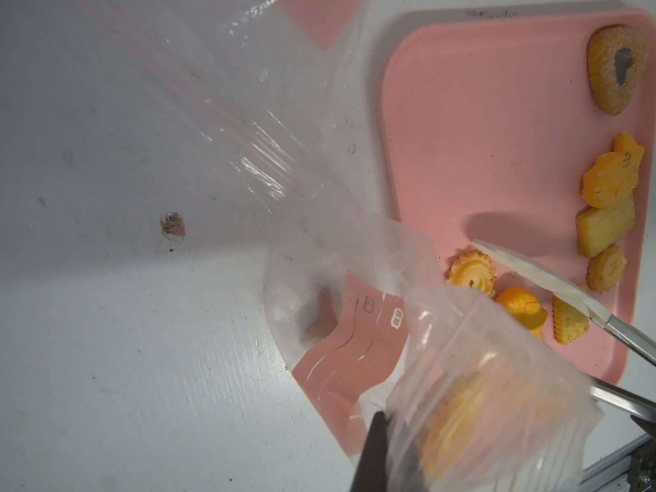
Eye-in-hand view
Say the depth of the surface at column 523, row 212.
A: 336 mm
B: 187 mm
B
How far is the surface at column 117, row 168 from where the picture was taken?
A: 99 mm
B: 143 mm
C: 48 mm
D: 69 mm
B
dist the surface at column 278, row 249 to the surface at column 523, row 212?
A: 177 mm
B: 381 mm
A
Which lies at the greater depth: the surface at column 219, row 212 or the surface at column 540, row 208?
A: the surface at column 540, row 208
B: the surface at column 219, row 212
A
